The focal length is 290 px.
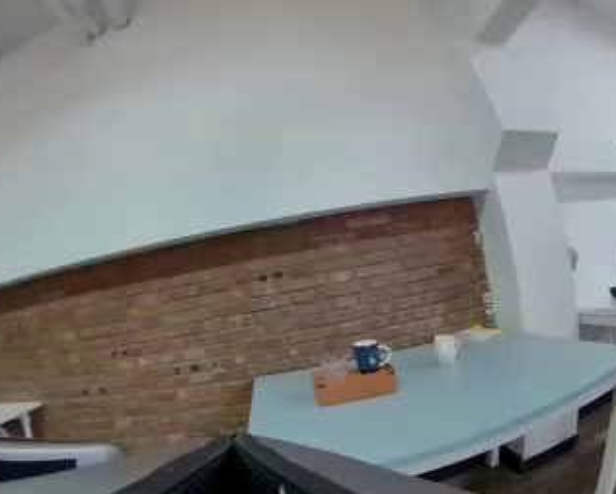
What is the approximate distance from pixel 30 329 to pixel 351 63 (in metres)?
2.141

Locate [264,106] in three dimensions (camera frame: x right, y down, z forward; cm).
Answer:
(-17.5, -63.9, 130.0)

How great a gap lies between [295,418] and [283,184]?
2.926 ft

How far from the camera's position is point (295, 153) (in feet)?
4.184

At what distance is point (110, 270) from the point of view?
46.94 inches

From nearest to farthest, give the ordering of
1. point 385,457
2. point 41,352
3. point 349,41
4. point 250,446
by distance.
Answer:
point 250,446
point 385,457
point 41,352
point 349,41

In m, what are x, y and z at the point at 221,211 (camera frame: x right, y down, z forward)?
(-0.350, -0.151, 1.188)

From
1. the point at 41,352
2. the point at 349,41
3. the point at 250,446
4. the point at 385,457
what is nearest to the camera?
the point at 250,446

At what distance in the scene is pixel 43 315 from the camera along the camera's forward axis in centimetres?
109.3

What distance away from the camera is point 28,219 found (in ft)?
3.443

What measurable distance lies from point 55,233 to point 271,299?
107.6 centimetres

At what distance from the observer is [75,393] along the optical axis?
1049 mm

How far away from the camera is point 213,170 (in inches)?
47.82

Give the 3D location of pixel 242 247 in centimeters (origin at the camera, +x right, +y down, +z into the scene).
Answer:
(-28.8, -0.4, 130.6)

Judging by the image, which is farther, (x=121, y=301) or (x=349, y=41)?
(x=349, y=41)

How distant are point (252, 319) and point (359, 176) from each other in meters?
0.768

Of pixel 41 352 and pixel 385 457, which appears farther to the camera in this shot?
pixel 41 352

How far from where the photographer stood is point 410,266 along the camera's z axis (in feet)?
4.609

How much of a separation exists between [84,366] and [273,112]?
1.514 m

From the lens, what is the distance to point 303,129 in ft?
4.267

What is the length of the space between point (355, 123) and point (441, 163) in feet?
1.388

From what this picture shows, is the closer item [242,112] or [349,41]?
[242,112]

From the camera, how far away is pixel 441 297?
55.23 inches
